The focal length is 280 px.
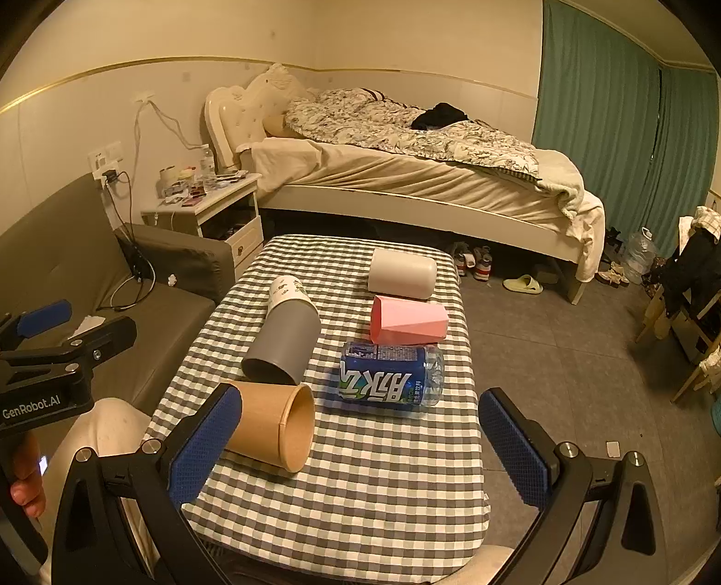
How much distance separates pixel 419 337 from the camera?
362 mm

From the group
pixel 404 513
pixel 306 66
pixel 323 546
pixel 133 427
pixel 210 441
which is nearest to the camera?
pixel 210 441

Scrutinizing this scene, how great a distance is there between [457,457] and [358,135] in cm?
145.0

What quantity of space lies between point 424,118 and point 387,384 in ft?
5.87

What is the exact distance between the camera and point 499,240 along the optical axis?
4.071ft

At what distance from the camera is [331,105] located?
5.094 feet

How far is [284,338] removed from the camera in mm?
305

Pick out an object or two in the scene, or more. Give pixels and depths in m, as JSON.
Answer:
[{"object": "brown paper cup", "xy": [274, 424], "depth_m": 0.207}, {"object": "blue-labelled bottle", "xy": [392, 381], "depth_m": 0.278}, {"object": "checked table", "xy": [385, 466], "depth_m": 0.253}, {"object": "white patterned cup", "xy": [288, 291], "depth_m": 0.371}, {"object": "pink faceted cup", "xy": [408, 321], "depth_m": 0.354}, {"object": "grey cup", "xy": [285, 344], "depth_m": 0.301}]

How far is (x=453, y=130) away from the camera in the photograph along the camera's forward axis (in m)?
1.46

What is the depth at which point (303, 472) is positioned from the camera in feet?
0.80

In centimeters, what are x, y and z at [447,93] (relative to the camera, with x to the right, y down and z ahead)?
(77.6, -180.7, 202.4)

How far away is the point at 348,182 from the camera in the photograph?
4.235ft

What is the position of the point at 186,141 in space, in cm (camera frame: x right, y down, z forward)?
(-88.3, -78.5, 110.7)

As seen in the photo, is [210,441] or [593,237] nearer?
[210,441]

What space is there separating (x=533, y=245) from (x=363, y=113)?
4.407 ft

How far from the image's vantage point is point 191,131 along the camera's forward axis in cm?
110.9

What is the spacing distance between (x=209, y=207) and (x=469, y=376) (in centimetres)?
109.1

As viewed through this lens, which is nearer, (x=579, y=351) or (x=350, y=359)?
(x=350, y=359)
